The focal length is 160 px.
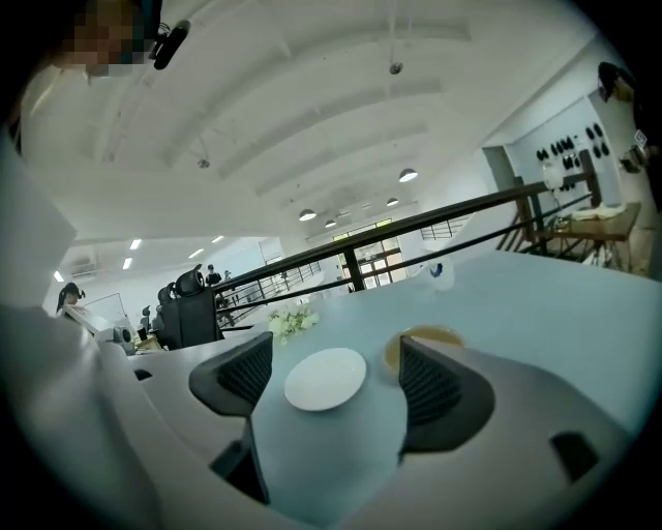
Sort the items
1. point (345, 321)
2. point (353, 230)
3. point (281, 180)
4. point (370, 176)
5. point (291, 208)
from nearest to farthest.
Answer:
1. point (345, 321)
2. point (281, 180)
3. point (370, 176)
4. point (291, 208)
5. point (353, 230)

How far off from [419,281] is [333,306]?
1.170ft

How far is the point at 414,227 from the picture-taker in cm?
74.7

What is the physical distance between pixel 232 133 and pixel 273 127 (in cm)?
79.7

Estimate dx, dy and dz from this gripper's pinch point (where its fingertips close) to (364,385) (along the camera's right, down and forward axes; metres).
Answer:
(0.055, 0.137, 0.097)

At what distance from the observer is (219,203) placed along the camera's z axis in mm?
2968

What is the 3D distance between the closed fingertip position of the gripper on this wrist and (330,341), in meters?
0.300

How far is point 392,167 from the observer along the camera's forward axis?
14.195 ft

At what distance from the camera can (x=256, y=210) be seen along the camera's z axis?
4101mm

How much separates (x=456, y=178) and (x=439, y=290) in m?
4.529

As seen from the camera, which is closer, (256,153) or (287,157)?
(256,153)

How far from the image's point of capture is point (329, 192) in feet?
16.589

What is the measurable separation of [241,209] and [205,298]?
145.88 inches

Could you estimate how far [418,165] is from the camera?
412.1 cm

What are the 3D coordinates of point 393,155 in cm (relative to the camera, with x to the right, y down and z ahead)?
(174.8, -314.4, 389.5)

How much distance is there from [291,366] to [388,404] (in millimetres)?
225

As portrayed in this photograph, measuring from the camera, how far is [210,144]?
81.65 inches

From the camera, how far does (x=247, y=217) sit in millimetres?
3824

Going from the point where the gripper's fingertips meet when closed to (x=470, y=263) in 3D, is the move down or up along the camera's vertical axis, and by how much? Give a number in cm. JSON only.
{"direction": "up", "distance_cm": 5.1}

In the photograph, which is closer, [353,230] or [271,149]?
[271,149]

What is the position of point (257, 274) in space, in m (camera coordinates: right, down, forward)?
(-0.510, 0.079, 0.973)

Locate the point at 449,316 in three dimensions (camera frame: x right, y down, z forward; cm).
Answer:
(25.5, 11.8, 28.9)

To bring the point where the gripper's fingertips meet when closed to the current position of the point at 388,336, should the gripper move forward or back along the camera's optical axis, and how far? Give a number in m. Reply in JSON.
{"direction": "forward", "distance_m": 0.203}

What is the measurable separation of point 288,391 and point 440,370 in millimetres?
284

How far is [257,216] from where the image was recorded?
4.150 m

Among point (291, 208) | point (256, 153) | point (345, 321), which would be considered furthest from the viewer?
point (291, 208)

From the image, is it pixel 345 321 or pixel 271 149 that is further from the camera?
pixel 271 149
